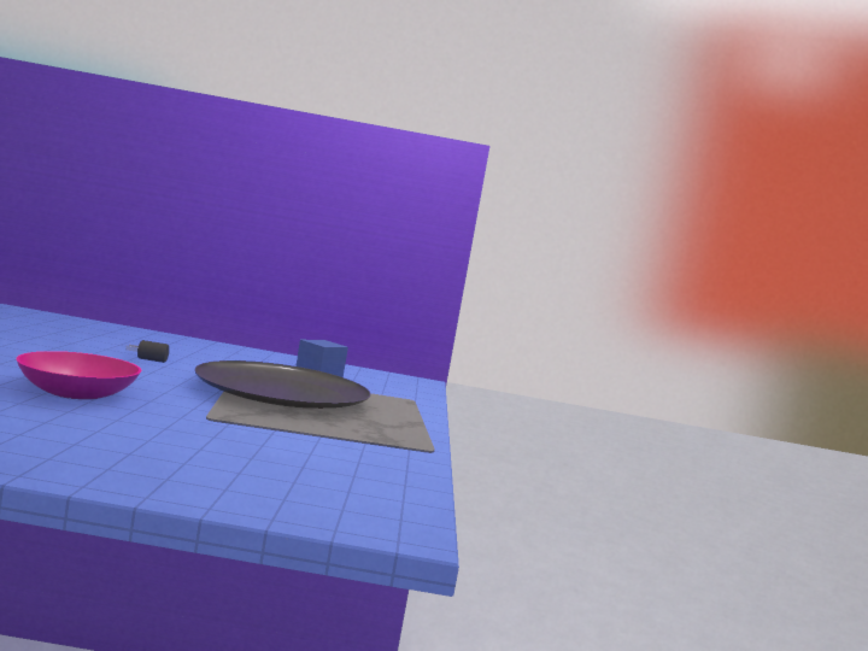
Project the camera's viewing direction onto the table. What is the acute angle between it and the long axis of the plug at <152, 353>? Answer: Around 86°
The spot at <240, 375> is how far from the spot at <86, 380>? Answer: Around 30 cm
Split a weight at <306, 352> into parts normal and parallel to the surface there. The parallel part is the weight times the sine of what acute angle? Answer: Around 90°
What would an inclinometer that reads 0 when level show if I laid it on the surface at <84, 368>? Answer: Around 49°
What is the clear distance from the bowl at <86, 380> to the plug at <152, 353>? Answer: Around 17 cm
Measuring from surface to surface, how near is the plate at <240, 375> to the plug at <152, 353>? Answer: Around 8 cm
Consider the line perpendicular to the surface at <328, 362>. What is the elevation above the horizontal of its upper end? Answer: Around 1°
